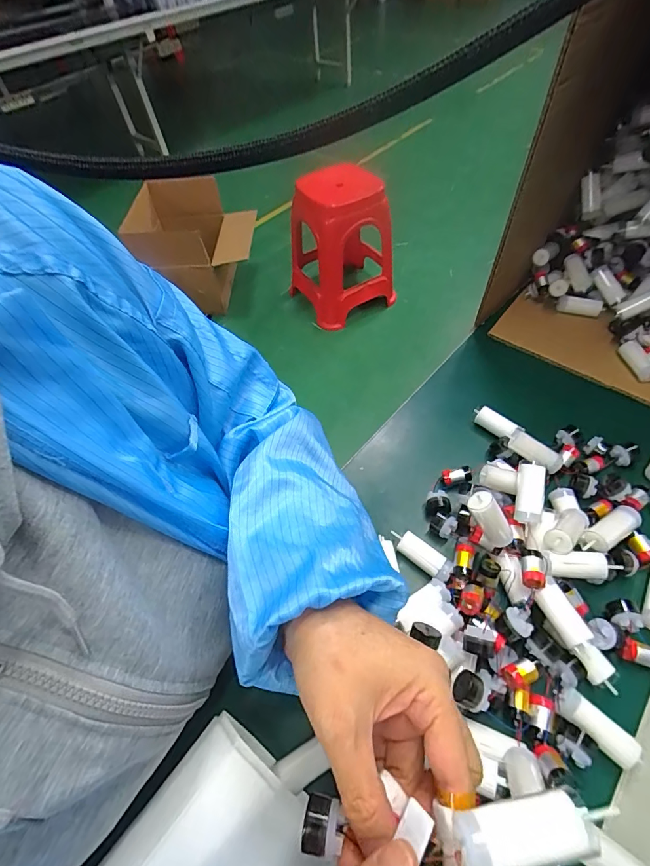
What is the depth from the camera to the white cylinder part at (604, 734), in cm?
27.8
